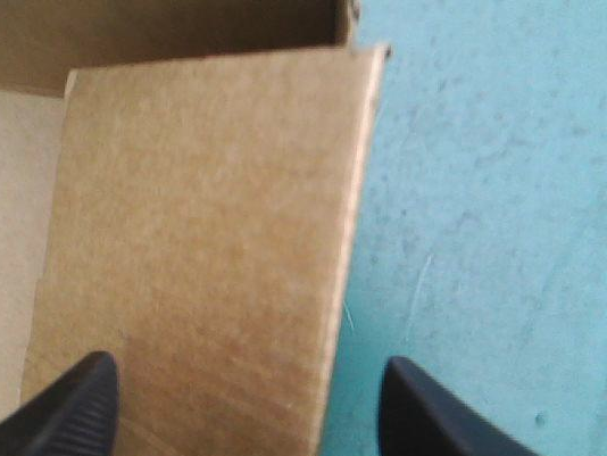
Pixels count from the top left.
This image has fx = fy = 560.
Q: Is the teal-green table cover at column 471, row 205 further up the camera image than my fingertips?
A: Yes.
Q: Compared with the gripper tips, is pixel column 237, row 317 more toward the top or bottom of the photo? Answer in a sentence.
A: Pixel column 237, row 317 is closer to the top edge than the gripper tips.
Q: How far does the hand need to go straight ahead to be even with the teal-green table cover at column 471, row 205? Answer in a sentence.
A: Looking down the gripper's axis, the fingertips are behind the teal-green table cover at column 471, row 205 by 96 mm.
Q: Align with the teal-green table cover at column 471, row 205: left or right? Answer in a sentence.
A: The side of the gripper that the teal-green table cover at column 471, row 205 is on is the right.
